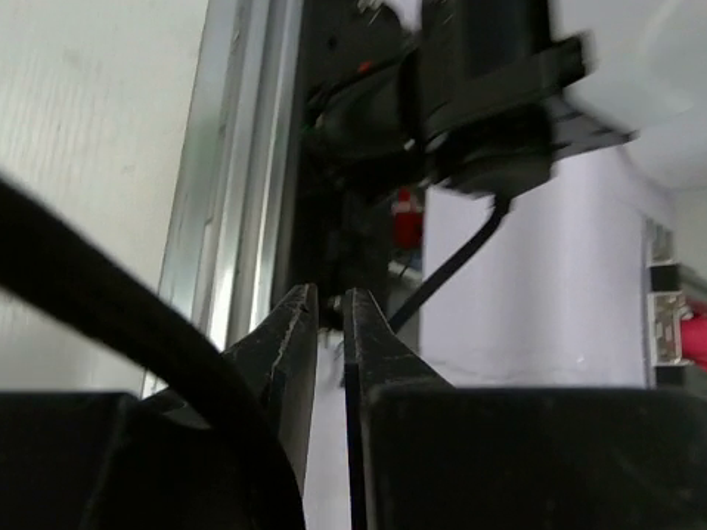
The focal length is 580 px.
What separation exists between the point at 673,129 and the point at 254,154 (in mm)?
447

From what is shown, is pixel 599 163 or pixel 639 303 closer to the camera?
pixel 599 163

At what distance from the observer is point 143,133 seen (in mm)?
233

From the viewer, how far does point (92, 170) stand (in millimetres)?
217

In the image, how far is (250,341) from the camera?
104mm

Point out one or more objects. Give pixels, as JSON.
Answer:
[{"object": "cable", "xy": [24, 263]}]

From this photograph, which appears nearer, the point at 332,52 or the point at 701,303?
the point at 332,52

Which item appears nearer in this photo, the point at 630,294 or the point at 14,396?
the point at 14,396

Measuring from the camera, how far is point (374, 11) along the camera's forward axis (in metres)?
0.33

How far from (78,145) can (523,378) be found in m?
0.33

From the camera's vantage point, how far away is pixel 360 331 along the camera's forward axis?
10.9 centimetres

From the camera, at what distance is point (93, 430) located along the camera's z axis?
0.04 meters

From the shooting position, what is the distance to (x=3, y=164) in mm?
196

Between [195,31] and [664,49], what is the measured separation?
7.47 inches

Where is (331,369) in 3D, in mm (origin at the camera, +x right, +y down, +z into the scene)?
(-11, 51, 288)

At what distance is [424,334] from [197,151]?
0.17m

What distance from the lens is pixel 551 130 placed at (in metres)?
0.21

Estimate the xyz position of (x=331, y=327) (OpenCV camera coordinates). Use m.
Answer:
(-0.011, 0.030, 0.285)
